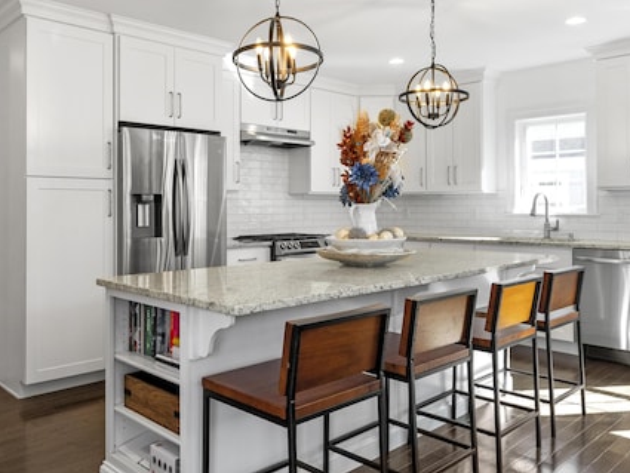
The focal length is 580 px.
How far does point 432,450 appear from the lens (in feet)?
9.93

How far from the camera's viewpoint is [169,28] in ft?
13.8

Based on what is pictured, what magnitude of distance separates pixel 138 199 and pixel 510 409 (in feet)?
9.00

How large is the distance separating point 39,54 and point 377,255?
99.3 inches

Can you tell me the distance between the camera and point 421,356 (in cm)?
238

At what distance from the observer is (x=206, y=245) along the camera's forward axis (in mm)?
4383

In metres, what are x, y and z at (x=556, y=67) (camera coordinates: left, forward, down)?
(-2.23, 5.65, -1.58)

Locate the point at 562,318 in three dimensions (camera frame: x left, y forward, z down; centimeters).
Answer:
(-134, 337, 44)

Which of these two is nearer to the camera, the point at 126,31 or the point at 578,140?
the point at 126,31

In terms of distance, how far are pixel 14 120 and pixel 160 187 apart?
41.8 inches

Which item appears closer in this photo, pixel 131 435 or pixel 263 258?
pixel 131 435

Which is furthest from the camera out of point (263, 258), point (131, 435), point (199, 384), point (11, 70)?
point (263, 258)

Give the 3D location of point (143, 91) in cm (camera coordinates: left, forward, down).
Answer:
(125, 412, -106)

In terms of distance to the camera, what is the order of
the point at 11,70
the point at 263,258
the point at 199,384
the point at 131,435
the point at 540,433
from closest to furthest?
the point at 199,384 < the point at 131,435 < the point at 540,433 < the point at 11,70 < the point at 263,258

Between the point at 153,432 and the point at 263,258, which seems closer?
the point at 153,432

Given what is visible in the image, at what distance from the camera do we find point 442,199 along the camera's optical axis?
6580 mm

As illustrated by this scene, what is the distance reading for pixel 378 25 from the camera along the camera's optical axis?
434 cm

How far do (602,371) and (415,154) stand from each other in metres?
2.79

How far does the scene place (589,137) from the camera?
550 cm

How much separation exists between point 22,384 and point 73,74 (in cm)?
206

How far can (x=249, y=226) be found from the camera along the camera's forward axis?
576 centimetres

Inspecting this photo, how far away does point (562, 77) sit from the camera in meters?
5.62

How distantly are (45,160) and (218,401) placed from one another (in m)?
2.35
